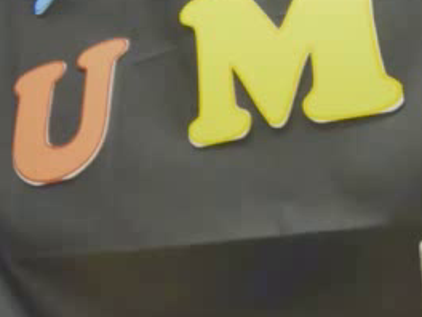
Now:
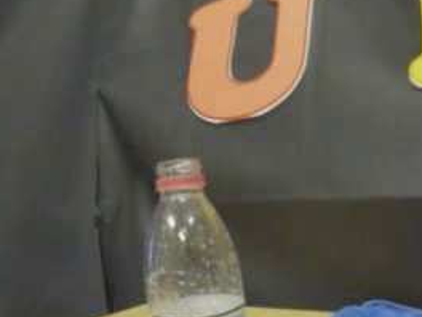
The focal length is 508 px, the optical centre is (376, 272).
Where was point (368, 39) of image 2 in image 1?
[158, 102]
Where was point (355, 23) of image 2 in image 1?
[148, 88]
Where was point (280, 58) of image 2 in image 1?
[87, 123]
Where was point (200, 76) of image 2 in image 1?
[23, 141]
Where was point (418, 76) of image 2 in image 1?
[195, 136]
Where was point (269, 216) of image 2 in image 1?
[82, 268]
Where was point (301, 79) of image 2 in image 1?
[103, 142]
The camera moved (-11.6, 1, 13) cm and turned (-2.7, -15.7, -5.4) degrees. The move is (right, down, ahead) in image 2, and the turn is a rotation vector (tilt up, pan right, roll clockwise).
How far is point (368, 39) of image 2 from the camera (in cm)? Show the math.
Same point in image 1: (158, 102)
Lens distortion: too large to triangulate
Estimated depth ≈ 71.7 cm
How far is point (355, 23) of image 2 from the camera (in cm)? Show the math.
Same point in image 1: (148, 88)
Lens distortion: too large to triangulate
Estimated depth ≈ 72.2 cm
